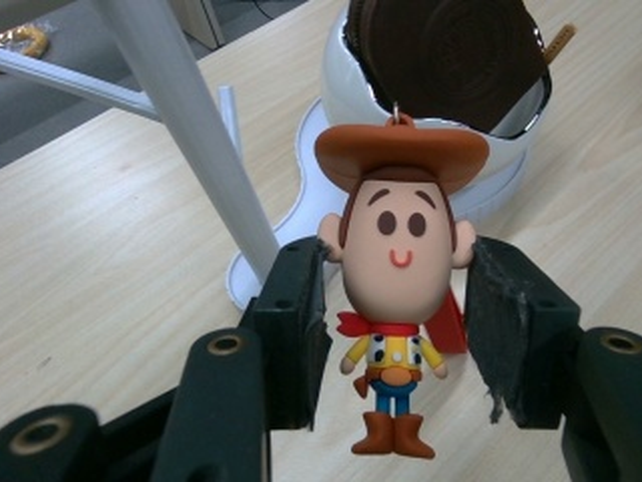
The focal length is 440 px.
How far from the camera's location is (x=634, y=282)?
233mm

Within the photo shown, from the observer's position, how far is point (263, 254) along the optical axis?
0.235 meters

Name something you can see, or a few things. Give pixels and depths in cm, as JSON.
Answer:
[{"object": "cowboy figurine", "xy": [396, 302], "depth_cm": 7.8}, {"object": "dark brown disc", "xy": [446, 55], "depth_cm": 21.4}]

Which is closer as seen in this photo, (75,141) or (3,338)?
(3,338)

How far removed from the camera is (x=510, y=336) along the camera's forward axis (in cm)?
7.3

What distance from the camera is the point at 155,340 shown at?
0.268 m

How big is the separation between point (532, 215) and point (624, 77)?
168 mm

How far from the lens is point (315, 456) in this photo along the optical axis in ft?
0.703

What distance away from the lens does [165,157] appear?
362mm

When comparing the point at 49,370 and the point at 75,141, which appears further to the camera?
the point at 75,141

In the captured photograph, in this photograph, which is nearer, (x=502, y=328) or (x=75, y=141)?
(x=502, y=328)

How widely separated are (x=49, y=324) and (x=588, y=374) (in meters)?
0.312

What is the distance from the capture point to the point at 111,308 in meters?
0.287

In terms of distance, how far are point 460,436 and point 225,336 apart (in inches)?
7.04

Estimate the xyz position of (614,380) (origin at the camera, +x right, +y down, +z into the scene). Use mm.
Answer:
(39, 18, 54)

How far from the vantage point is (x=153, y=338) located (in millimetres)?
269

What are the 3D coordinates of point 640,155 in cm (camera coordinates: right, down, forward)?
(22.2, -5.9, 28.1)

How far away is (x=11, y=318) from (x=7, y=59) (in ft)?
0.674
